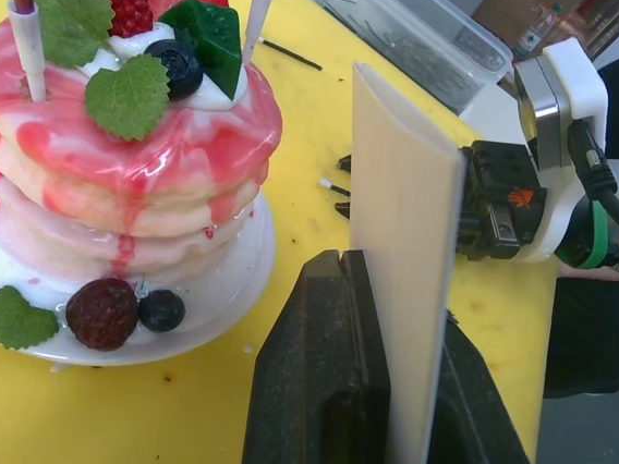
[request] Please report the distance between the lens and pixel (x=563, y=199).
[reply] 20.1 centimetres
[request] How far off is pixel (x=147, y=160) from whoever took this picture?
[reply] 9.3 centimetres
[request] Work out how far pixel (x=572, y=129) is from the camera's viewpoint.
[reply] 15.8 centimetres
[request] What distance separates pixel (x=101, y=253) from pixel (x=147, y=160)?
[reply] 3.3 centimetres
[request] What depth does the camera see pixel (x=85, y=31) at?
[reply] 9.2 centimetres
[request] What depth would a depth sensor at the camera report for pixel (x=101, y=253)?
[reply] 11.1 centimetres
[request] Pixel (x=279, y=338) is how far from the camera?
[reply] 6.8 centimetres
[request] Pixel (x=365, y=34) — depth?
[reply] 42.5 centimetres
